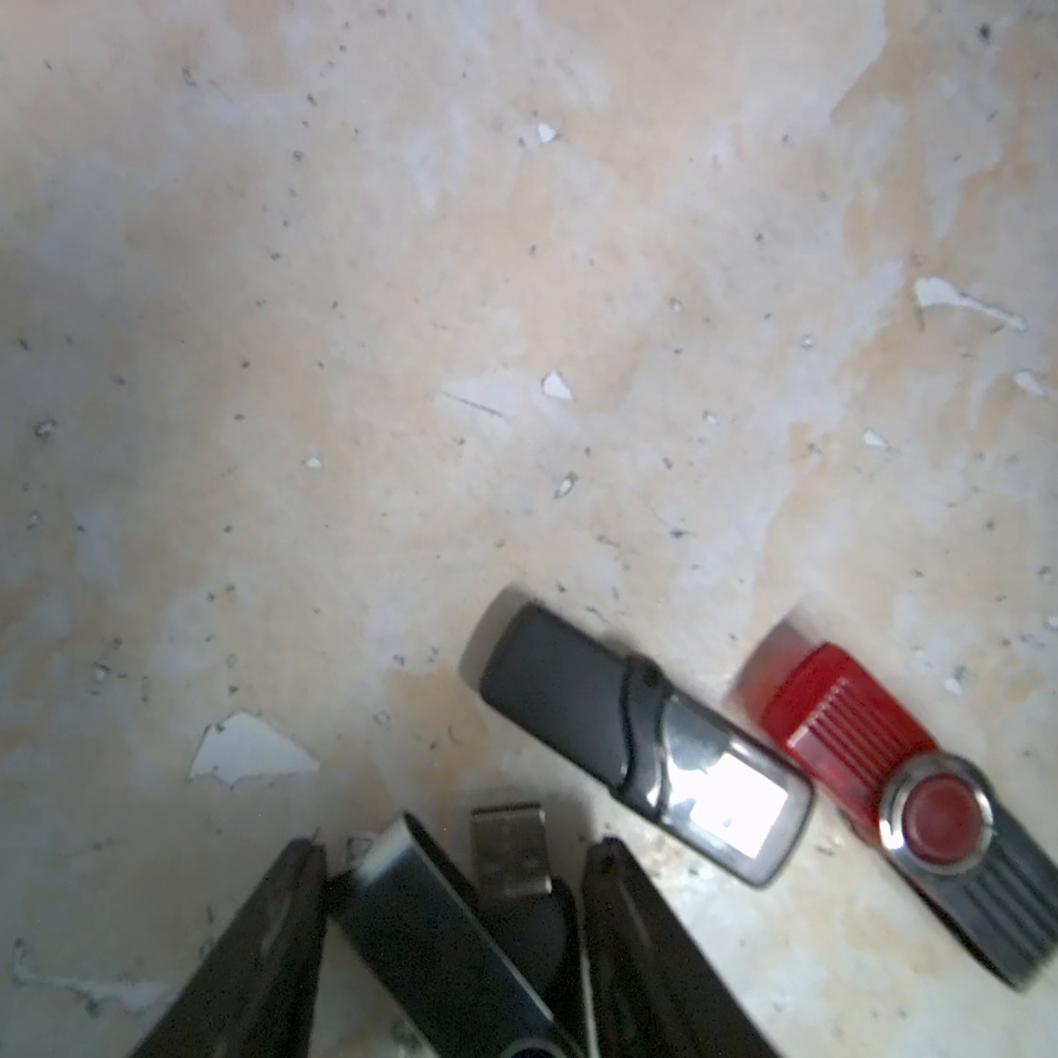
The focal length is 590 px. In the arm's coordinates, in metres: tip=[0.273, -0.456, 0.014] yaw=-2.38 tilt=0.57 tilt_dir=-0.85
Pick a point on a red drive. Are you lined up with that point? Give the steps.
Red drive: pixel (918, 799)
Spot straight below the gripper: (470, 864)
Offset right in the picture ≈ 0.065 m
Offset up in the picture ≈ 0.012 m
Picture right, in the arm's axes = (cos(yaw), sin(yaw)) = (cos(-2.38), sin(-2.38)) = (-0.724, -0.690)
Picture up, in the arm's axes = (-sin(yaw), cos(yaw)) = (0.690, -0.724)
Move = offset right * picture right + offset up * picture up = 0.065 * (-0.724, -0.690) + 0.012 * (0.690, -0.724) = (-0.039, -0.054) m
Target = tip + move = (0.273, -0.456) + (-0.039, -0.054) = (0.234, -0.510) m
Length of the move = sqrt((-0.039)^2 + (-0.054)^2) = 0.067 m
Lined up (within 0.02 m)? 0.067 >= 0.02, so no
